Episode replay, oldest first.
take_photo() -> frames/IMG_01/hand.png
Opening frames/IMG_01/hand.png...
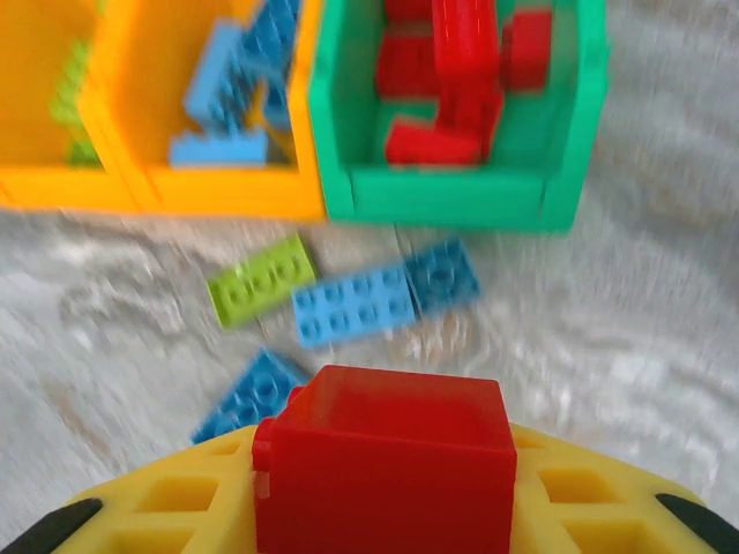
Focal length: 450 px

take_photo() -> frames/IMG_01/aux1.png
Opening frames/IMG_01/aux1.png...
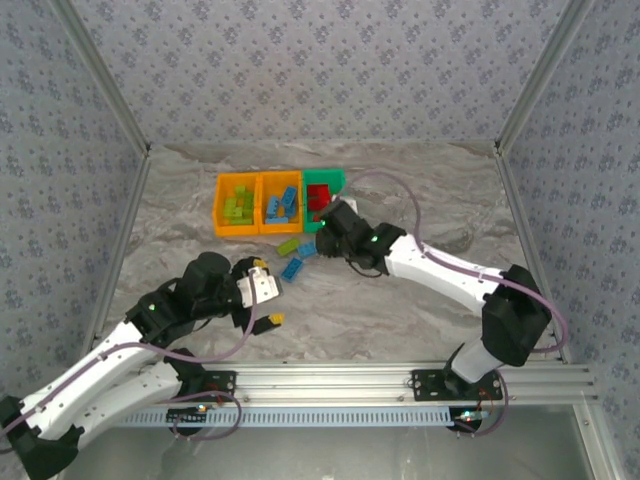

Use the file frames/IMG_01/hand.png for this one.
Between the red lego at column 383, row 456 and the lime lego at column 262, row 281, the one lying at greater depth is the lime lego.
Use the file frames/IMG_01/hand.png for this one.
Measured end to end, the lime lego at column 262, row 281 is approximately 67 mm.
